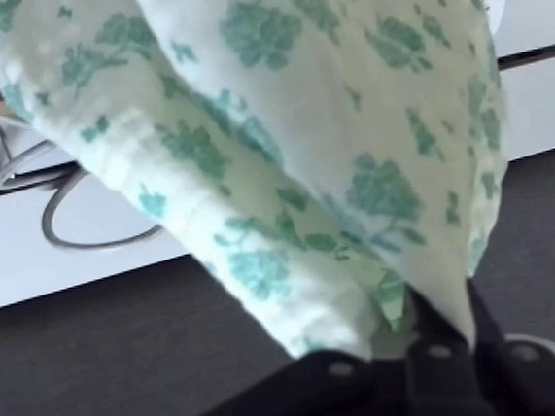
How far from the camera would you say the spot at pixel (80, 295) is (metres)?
Roughly 0.786 metres from the viewpoint.
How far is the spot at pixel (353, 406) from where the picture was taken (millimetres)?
I'd estimate 115 millimetres.
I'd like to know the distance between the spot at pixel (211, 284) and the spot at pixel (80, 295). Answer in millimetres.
The distance is about 142 millimetres.
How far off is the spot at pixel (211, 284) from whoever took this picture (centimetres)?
The depth is 79.5 centimetres.
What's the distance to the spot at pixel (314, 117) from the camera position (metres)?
I'd say 0.148 metres.
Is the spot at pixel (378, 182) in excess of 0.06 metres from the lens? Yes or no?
yes
